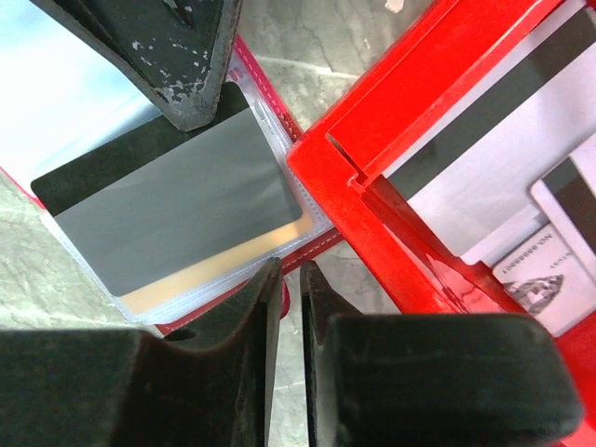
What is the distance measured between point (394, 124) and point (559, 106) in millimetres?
74

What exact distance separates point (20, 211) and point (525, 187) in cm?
20.4

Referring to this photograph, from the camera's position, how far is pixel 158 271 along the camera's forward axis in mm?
146

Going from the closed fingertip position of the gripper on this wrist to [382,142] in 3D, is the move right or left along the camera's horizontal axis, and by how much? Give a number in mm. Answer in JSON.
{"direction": "right", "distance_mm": 25}

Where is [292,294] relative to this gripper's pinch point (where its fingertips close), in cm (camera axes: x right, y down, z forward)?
(-0.3, 1.8, 2.2)

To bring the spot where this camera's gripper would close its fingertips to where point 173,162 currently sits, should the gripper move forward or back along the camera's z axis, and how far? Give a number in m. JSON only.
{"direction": "back", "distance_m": 0.022}

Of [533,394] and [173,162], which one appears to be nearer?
[533,394]

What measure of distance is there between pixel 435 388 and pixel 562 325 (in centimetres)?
19.2

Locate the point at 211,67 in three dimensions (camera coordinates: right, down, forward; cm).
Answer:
(-2.6, -4.3, 10.2)

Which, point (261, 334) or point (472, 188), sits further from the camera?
point (472, 188)

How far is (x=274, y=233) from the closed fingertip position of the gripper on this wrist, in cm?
1.6

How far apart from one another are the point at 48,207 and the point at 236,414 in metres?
0.114

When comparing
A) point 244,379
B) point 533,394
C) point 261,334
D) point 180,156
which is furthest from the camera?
point 180,156

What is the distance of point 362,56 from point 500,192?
7.4cm

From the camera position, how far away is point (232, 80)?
12.8 cm

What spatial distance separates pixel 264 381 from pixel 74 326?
0.126 m

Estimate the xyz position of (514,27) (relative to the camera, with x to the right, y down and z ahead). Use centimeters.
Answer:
(5.4, -5.0, 9.3)

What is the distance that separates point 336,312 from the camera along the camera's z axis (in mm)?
89

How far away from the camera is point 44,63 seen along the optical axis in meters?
0.121

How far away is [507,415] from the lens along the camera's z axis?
29 millimetres

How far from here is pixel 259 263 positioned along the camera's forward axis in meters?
0.151

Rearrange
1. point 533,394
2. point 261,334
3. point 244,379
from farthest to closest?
point 261,334 > point 244,379 > point 533,394

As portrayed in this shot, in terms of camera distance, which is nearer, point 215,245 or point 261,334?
point 261,334

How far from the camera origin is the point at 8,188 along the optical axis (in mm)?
145

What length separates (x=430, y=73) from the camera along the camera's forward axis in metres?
0.100

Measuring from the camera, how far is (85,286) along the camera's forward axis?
0.537ft

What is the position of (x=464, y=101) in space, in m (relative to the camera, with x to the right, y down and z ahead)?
(0.057, -0.043, 0.130)
